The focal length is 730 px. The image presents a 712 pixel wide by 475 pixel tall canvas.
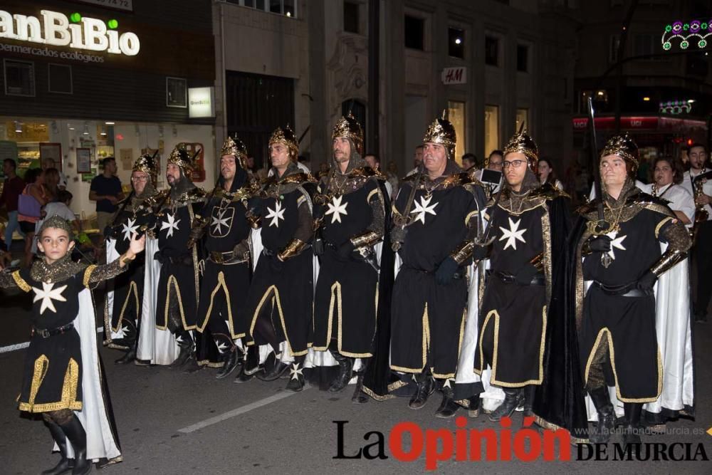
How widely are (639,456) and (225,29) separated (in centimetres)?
1563

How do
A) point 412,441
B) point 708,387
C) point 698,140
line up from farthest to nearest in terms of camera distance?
point 698,140 > point 708,387 > point 412,441

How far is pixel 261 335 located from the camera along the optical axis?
6.61 metres

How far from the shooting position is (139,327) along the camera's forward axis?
23.9 feet

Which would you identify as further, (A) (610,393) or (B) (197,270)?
(B) (197,270)

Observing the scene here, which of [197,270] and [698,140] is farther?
[698,140]

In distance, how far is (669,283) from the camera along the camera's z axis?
17.2 ft

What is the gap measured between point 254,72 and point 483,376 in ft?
47.8

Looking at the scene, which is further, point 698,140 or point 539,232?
point 698,140

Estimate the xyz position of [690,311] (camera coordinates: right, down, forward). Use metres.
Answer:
(2.43, 0.54, 5.27)

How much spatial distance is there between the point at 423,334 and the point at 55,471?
2.84 metres

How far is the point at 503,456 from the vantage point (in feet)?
16.4

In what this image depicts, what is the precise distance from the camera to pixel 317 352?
21.8 ft

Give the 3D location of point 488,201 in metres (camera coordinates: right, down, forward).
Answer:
(1.07, -0.29, 5.88)

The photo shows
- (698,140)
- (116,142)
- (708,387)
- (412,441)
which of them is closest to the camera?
(412,441)

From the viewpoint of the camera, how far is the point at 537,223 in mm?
5395

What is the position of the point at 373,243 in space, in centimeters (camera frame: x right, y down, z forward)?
(15, 5, 616)

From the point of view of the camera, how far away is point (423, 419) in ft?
19.0

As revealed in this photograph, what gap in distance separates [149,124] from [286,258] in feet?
39.6

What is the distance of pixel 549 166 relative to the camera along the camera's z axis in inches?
355

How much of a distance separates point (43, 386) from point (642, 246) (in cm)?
401

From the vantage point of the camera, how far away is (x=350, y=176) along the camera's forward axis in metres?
6.41

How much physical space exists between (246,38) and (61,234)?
1498cm
